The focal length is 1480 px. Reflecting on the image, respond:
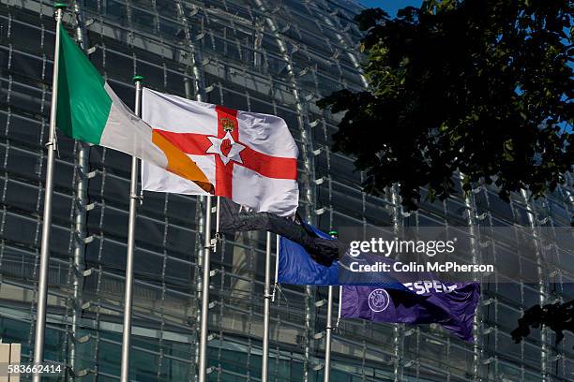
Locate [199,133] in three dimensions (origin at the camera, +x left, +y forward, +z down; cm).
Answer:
(179, 3030, -118)

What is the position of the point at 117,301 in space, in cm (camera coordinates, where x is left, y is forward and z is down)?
(536, 4694, 349)

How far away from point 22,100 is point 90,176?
10.5 feet

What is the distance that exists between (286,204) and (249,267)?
65.5ft

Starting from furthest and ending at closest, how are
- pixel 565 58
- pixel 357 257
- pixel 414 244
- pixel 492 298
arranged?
pixel 492 298, pixel 414 244, pixel 357 257, pixel 565 58

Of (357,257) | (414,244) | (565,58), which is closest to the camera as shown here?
(565,58)

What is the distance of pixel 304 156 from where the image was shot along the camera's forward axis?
54.8 metres

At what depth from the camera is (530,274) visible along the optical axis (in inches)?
2581

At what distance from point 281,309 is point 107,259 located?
756cm

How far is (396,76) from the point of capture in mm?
26641

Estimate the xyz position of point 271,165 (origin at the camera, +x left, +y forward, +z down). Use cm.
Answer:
(32, 3103, -54)

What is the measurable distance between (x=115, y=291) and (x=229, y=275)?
465cm

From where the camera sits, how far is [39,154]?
4669cm

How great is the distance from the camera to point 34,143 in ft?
153

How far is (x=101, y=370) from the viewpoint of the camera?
4547 centimetres

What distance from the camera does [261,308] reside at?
50969 millimetres

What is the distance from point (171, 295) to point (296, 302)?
5427 mm

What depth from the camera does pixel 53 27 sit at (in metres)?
49.0

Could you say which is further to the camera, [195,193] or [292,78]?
[292,78]

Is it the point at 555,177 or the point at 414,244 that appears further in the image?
the point at 414,244

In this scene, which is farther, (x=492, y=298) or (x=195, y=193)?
(x=492, y=298)

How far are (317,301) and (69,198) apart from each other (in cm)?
1046

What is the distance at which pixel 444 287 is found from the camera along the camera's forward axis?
40438 millimetres
